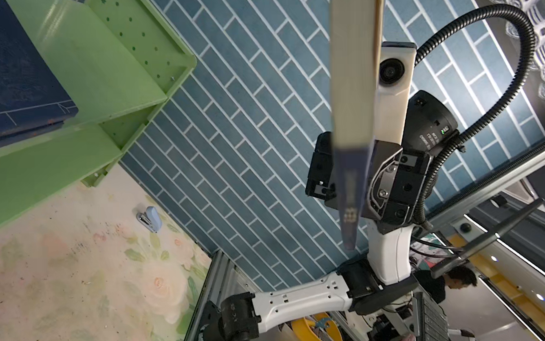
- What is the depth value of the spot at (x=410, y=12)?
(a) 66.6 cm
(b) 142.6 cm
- a
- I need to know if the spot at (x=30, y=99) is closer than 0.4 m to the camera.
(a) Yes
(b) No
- a
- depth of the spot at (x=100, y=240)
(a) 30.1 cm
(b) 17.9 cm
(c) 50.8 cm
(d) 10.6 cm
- c
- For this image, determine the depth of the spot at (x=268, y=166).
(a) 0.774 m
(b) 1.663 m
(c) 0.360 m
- a
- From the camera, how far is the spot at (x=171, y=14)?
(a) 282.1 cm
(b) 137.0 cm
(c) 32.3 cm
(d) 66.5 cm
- d
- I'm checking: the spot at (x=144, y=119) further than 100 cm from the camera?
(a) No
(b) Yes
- a
